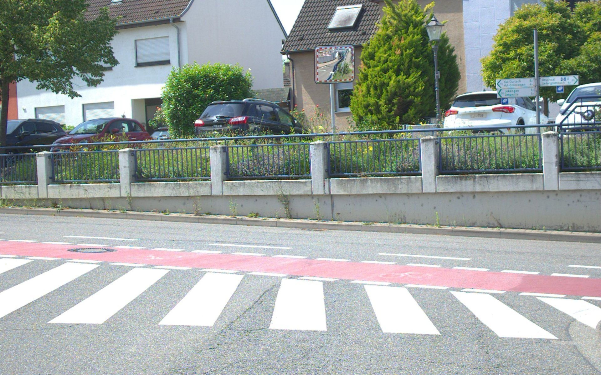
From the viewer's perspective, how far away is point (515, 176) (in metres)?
22.1

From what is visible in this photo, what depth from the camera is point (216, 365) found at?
25.4ft

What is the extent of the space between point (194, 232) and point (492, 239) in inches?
235

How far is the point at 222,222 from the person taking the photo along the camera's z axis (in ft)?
80.4

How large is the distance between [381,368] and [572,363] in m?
1.60

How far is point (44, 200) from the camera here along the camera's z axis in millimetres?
27371

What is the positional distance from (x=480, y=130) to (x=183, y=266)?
10.1 meters

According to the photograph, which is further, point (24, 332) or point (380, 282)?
point (380, 282)

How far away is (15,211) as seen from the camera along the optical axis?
27.3m

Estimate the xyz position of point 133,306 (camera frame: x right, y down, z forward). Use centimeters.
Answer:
(-167, 123, 1080)

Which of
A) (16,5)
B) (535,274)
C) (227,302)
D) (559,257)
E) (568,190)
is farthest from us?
(16,5)

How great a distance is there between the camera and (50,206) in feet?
89.5

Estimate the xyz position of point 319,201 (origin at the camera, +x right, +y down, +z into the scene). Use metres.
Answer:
(0.47, 0.39, 23.96)

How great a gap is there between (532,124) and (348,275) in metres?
12.5

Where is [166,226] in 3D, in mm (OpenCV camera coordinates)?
(-2831, 901, 22961)

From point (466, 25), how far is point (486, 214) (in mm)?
22178

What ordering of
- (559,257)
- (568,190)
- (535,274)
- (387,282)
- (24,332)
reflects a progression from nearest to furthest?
(24,332), (387,282), (535,274), (559,257), (568,190)

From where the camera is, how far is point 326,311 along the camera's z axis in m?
10.7

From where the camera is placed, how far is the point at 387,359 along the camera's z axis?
321 inches

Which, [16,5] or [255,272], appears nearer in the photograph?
[255,272]

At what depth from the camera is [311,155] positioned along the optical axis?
24564mm

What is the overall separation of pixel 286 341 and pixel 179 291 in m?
3.50
